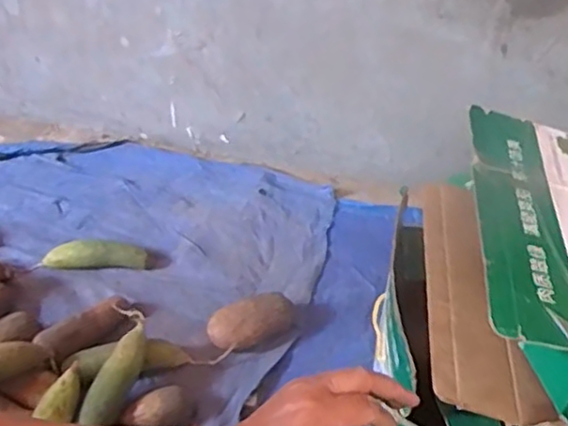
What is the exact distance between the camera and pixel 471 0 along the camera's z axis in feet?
3.99

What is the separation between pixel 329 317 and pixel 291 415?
760mm

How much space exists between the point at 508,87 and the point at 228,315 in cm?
70.4

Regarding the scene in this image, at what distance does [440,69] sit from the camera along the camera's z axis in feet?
4.28

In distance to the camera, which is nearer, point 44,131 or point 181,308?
point 181,308

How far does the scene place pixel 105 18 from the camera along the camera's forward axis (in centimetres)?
139.1

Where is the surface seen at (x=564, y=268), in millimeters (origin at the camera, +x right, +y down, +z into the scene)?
(269, 53, 623)

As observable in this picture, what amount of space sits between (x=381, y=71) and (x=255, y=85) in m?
0.27

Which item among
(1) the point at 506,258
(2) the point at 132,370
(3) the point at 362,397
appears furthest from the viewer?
(2) the point at 132,370

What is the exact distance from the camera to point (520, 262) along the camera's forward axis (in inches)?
24.40

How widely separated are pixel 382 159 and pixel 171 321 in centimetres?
59.7

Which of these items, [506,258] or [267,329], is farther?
[267,329]

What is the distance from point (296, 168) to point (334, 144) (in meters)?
0.11

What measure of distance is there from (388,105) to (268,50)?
27.4 centimetres

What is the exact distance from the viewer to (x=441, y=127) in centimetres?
137.5

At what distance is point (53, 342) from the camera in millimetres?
1033

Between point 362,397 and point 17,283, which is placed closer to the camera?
point 362,397

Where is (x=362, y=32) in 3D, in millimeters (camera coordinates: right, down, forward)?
(156, -356, 1299)

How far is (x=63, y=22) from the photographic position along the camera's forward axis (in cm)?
141.6

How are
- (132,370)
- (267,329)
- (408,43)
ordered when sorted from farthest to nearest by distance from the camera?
(408,43) > (267,329) > (132,370)

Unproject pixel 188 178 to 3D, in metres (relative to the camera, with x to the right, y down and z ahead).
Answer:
(-0.208, -0.075, 1.452)

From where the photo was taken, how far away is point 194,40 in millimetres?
1379

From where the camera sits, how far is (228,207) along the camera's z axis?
54.19 inches
